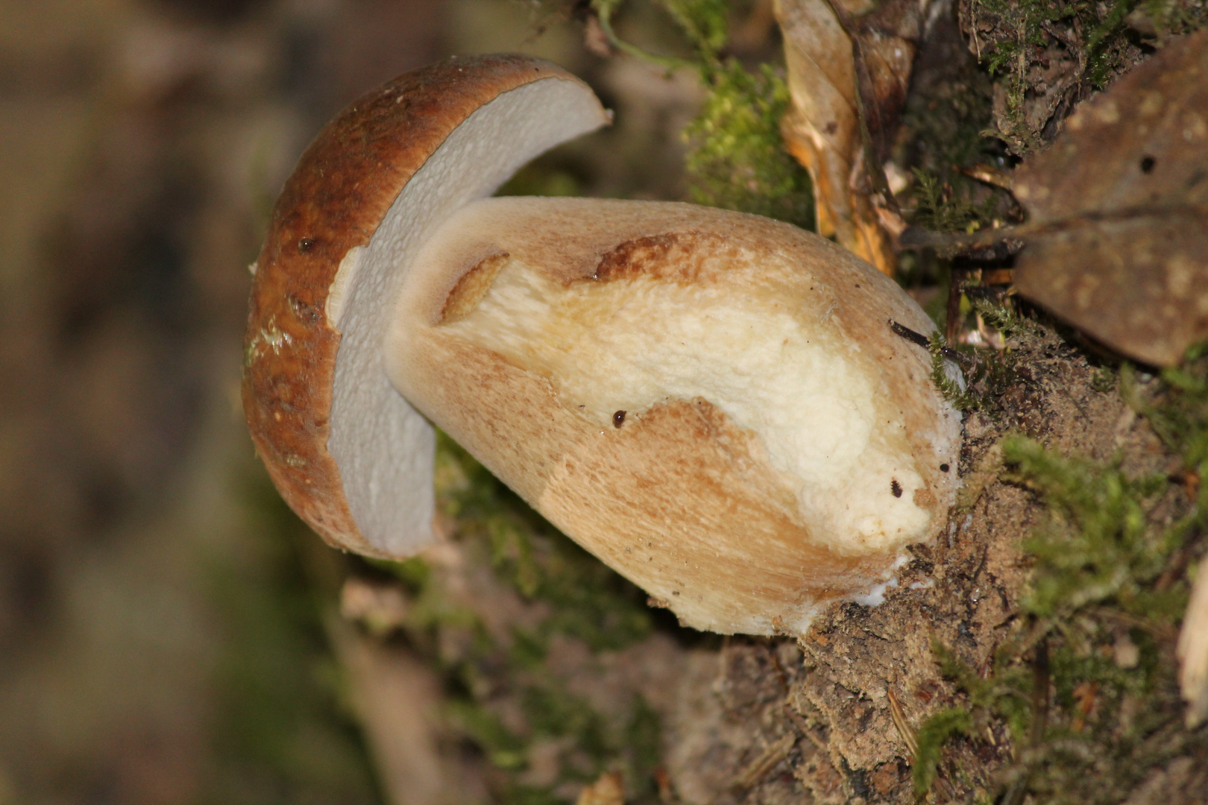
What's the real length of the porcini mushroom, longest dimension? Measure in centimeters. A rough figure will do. I'd say 9 cm.
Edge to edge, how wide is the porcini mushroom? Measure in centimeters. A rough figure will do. 5 cm, roughly.
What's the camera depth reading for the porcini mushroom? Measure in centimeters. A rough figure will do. The porcini mushroom sits about 11 cm away.
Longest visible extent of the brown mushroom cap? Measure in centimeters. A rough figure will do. around 6 cm
